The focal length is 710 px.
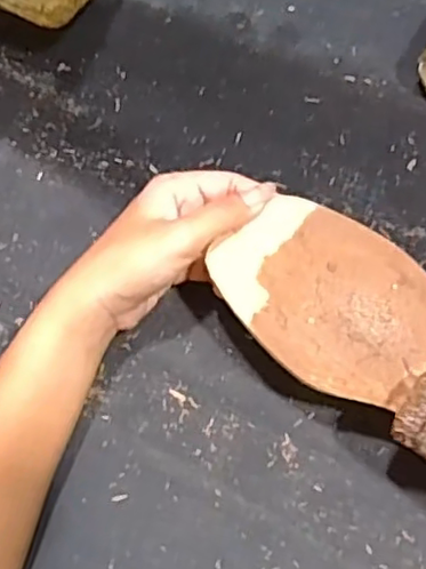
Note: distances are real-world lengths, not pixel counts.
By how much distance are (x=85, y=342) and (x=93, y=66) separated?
0.25 meters

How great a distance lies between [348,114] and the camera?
466mm

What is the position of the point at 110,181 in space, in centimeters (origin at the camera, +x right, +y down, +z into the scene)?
(-6.6, -6.7, 44.9)

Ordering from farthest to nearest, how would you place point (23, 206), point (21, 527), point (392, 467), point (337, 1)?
1. point (337, 1)
2. point (23, 206)
3. point (392, 467)
4. point (21, 527)

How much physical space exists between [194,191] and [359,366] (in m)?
0.12

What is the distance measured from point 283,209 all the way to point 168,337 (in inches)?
3.97

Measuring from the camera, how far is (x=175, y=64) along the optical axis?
1.615 feet

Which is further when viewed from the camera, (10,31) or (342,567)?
(10,31)

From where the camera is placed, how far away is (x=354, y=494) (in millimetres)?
377

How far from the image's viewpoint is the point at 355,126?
1.528ft

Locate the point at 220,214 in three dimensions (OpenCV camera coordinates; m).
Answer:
(0.004, -0.035, 0.350)

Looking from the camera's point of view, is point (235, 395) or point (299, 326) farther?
point (235, 395)

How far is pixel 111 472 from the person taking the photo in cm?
38.0

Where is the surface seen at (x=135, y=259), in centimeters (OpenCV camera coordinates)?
(-3.7, -1.2, 33.9)

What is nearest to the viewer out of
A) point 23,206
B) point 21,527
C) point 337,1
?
point 21,527

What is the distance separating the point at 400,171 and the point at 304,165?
0.06 metres

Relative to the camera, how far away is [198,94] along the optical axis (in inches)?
19.33

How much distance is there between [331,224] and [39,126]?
22.6 centimetres

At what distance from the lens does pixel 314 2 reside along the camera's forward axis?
480 mm

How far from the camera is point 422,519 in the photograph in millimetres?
373

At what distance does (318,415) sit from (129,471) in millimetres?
105

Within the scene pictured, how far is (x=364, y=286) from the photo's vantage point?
0.36 m

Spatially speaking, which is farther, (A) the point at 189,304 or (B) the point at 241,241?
(A) the point at 189,304
